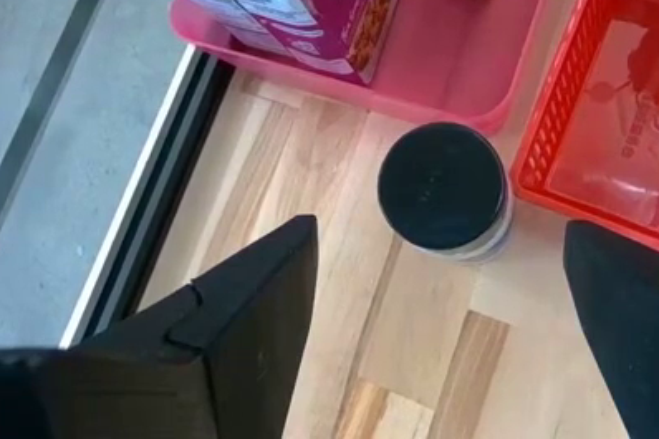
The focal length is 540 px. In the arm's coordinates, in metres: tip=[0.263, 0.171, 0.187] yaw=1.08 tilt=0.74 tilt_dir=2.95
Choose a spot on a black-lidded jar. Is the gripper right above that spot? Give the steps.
Black-lidded jar: pixel (442, 188)
Where the gripper would land: (508, 300)
Error right in the image ≈ -0.012 m
Error up in the image ≈ 0.030 m
Image right, in the arm's axes = (cos(yaw), sin(yaw)) = (cos(1.08), sin(1.08)) = (0.471, 0.882)
Image up, in the arm's axes = (-sin(yaw), cos(yaw)) = (-0.882, 0.471)
Move = error right × image right + error up × image up = -0.012 × (0.471, 0.882) + 0.030 × (-0.882, 0.471) = (-0.032, 0.004) m
Goal = tip + move = (0.263, 0.171) + (-0.032, 0.004) = (0.231, 0.175) m
Length of the move = √((-0.032)² + 0.004²) = 0.032 m
Lined up (within 0.02 m)? 0.032 ≥ 0.02, so no
